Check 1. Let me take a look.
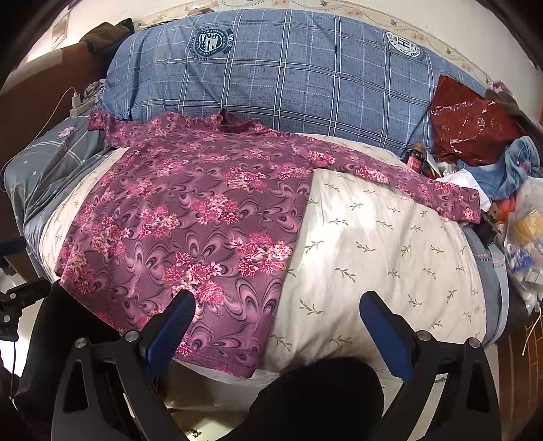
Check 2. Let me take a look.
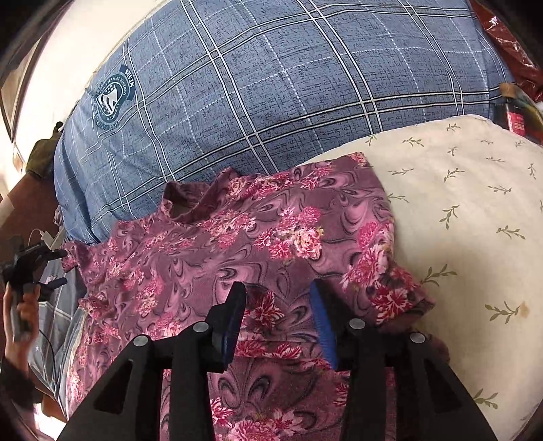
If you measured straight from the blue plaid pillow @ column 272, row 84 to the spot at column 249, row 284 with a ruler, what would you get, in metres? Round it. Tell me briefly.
Just about 0.24 metres.
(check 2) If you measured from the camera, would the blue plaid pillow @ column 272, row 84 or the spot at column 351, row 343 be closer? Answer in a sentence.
The spot at column 351, row 343 is closer to the camera.
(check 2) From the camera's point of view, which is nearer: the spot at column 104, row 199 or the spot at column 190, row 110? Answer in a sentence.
That's the spot at column 190, row 110.
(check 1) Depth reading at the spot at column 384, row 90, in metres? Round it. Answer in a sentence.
The camera is 0.43 metres from the spot at column 384, row 90.
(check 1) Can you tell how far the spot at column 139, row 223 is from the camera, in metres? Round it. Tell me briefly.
Looks like 0.23 metres.
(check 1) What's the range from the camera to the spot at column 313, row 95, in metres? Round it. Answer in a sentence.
I'd say 0.47 metres.
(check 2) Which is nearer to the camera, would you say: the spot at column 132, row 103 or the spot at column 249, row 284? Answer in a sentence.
That's the spot at column 249, row 284.
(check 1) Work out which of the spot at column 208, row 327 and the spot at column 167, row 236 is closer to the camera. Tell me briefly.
Looks like the spot at column 208, row 327.
